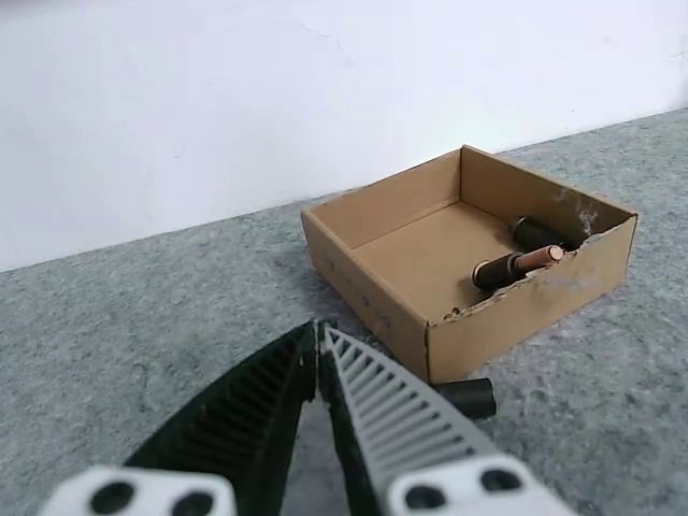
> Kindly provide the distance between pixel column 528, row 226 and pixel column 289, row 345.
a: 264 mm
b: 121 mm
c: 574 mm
a
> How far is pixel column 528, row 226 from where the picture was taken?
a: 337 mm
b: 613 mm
a
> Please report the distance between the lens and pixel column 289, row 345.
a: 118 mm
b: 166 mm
a
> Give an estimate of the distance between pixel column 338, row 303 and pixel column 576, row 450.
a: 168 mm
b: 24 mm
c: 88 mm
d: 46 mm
a
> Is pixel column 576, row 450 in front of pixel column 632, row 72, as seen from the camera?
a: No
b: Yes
b
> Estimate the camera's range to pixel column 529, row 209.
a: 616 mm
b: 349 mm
b
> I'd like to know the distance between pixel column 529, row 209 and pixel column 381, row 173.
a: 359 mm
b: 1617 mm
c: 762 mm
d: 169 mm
d
